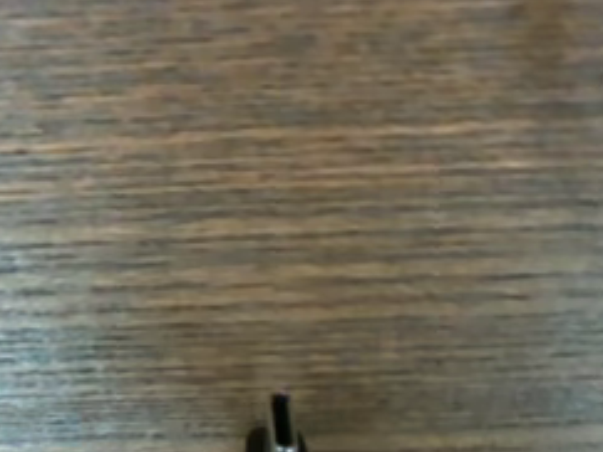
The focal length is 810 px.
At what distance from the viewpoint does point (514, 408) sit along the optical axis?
82 mm

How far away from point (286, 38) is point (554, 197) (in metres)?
0.028

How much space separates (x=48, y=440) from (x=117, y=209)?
2.8 centimetres

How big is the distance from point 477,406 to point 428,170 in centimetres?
2.6

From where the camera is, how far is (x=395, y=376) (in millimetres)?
80

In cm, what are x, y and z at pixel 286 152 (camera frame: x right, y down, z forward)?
(-0.1, -0.6, 7.1)

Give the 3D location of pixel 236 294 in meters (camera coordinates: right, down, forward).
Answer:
(-0.006, 0.007, 0.077)

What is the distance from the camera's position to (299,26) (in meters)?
0.067

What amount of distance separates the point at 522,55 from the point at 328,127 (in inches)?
0.67

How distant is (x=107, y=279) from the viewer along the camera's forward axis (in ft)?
0.248

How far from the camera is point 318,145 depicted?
2.80 inches

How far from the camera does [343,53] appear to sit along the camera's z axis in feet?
0.223

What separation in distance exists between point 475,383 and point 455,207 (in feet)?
0.064

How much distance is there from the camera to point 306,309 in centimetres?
7.7

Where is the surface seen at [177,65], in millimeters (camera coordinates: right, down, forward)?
(-10, -13, 68)

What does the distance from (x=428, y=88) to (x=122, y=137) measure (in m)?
0.027

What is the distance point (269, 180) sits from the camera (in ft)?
0.237

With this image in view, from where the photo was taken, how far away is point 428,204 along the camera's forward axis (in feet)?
0.241
